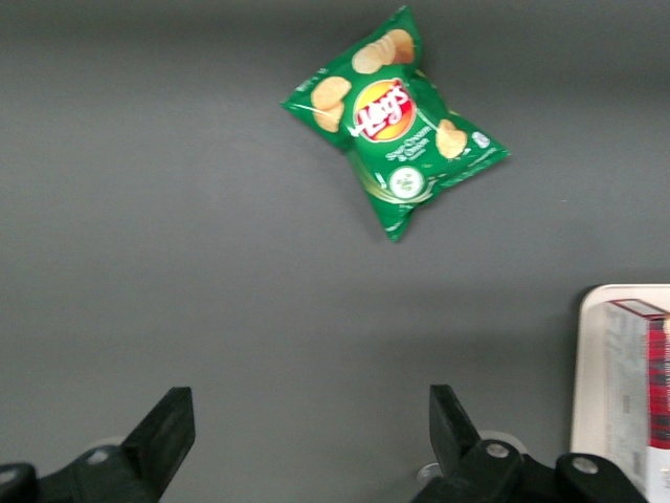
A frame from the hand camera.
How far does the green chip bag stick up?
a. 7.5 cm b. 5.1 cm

a. 7.5 cm

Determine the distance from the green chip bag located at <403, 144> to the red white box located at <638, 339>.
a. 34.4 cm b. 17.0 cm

a. 34.4 cm

